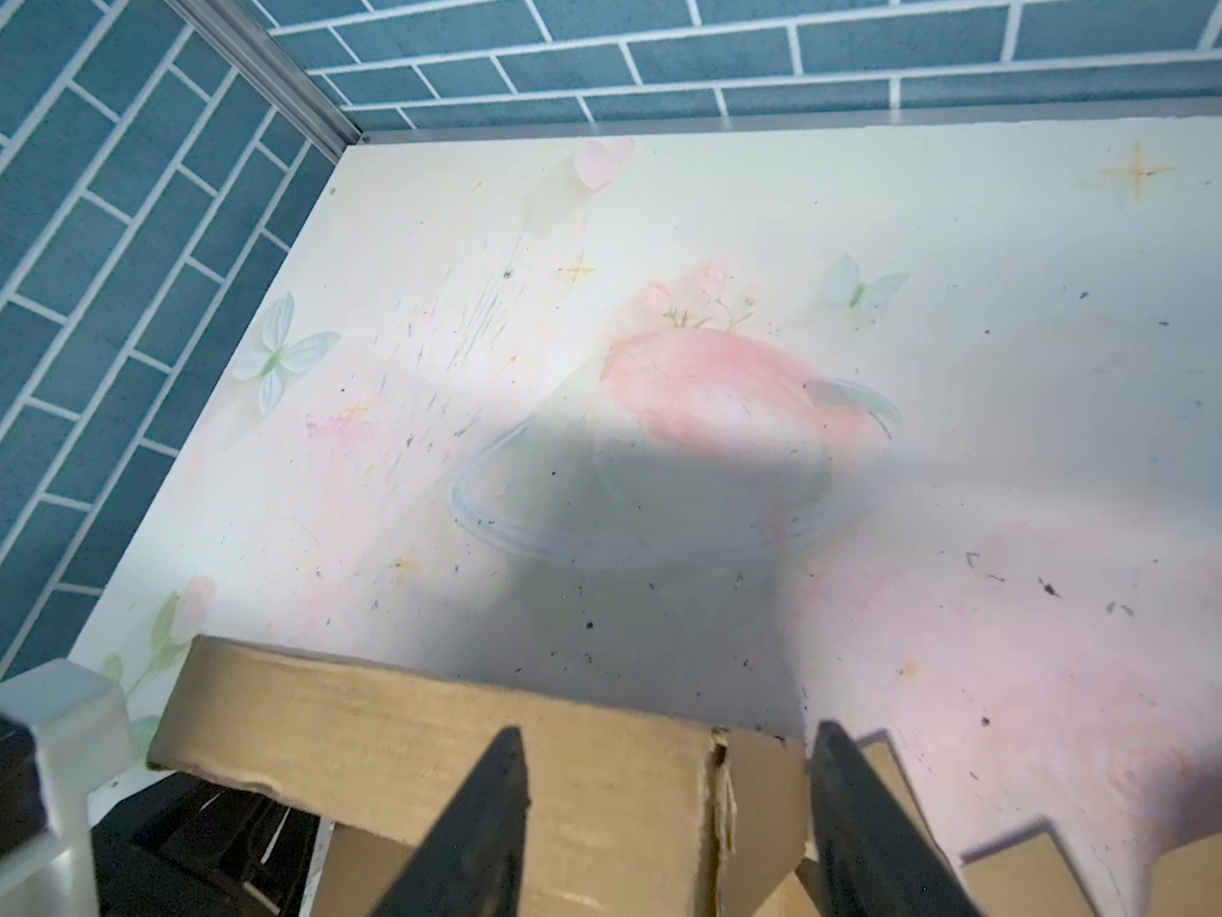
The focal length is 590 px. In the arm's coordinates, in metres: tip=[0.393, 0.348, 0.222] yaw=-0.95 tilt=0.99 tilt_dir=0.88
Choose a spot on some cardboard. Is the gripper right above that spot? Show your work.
Cardboard: pixel (665, 805)
Going straight down, the gripper lands at: (745, 752)
Offset right in the picture ≈ -0.020 m
Offset up in the picture ≈ -0.010 m
Picture right, in the arm's axes = (cos(yaw), sin(yaw)) = (cos(-0.95), sin(-0.95)) = (0.582, -0.813)
Picture up, in the arm's axes = (-sin(yaw), cos(yaw)) = (0.813, 0.582)
Move = offset right · picture right + offset up · picture up = -0.020 · (0.582, -0.813) + (-0.010) · (0.813, 0.582) = (-0.020, 0.010) m
Target = tip + move = (0.393, 0.348) + (-0.020, 0.010) = (0.373, 0.358) m
Length of the move = √((-0.020)² + 0.010²) = 0.022 m
Lined up (within 0.02 m)? 0.022 ≥ 0.02, so no
